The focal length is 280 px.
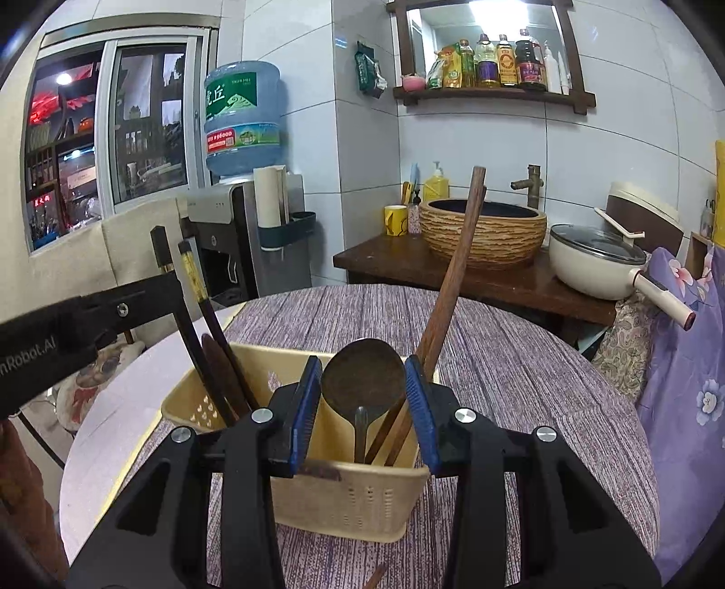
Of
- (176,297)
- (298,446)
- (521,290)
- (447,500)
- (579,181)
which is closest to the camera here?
(298,446)

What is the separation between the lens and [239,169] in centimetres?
74.0

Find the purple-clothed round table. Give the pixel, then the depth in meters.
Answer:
(521, 363), 0.347 meters

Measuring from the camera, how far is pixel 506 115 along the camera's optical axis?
2.477 feet

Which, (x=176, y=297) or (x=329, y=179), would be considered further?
(x=329, y=179)

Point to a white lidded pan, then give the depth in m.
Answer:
(598,263), 0.426 m

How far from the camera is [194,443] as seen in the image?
2.34 inches

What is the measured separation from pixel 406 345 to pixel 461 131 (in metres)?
0.88

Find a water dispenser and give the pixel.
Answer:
(240, 227)

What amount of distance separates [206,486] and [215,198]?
2.671 ft

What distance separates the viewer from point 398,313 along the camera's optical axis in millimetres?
497

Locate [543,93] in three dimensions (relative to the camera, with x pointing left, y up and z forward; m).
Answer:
(-0.580, 0.640, 0.580)

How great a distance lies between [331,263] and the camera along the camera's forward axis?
36.90 inches

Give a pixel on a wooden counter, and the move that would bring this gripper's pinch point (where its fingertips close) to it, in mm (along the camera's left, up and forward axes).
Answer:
[499,281], offset (-315, 62, 468)

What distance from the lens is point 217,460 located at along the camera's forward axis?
0.06 meters

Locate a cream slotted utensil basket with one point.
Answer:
[354, 494]

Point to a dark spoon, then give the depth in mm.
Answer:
(363, 381), 113 mm

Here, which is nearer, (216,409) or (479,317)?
(216,409)

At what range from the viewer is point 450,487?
202mm

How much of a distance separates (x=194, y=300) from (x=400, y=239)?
31.96 inches

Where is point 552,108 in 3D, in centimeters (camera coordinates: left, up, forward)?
(-66.0, 64.5, 64.3)

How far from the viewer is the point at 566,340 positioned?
55.2 centimetres

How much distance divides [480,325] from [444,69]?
901mm
